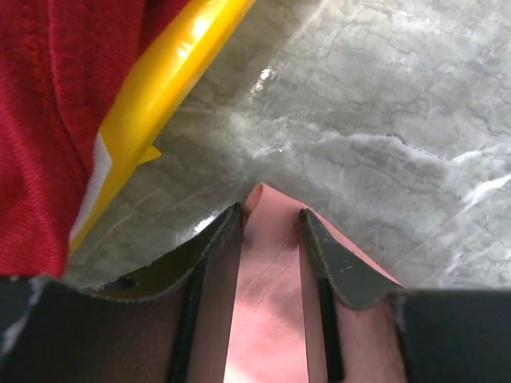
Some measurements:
Looking at the image, how far left or right of the fingertips is the pink cloth @ (266, 357)?
left: 0.002 metres
